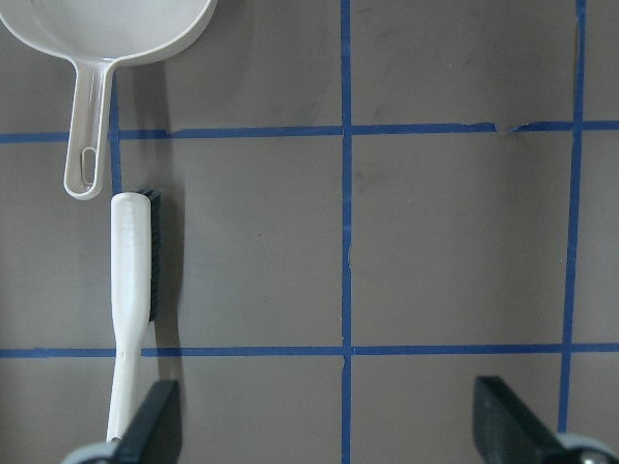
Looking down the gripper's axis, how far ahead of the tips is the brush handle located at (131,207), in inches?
12.0 inches.
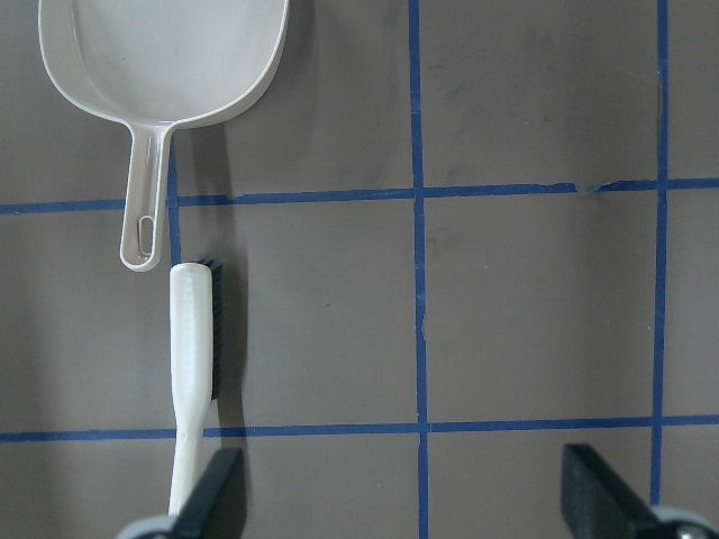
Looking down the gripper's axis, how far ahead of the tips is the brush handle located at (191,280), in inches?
12.3 inches.
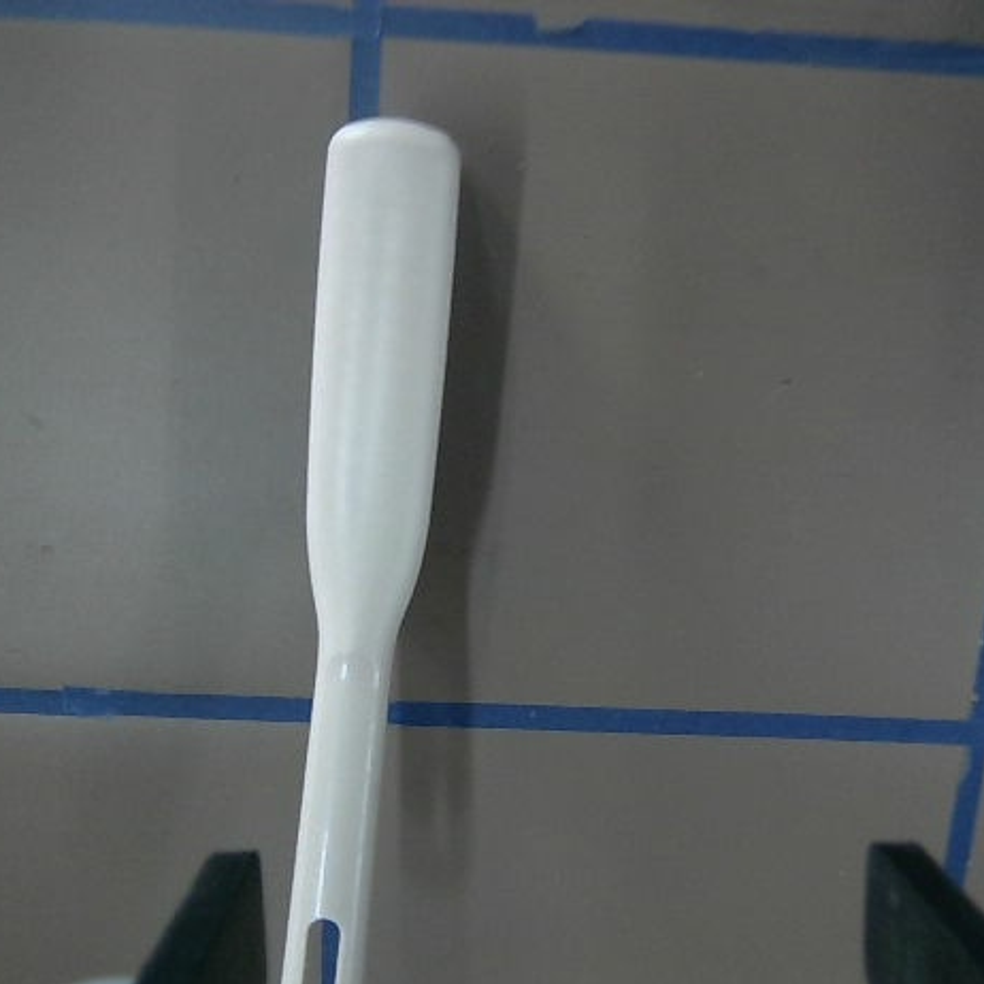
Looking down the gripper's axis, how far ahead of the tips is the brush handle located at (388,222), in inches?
7.2 inches.
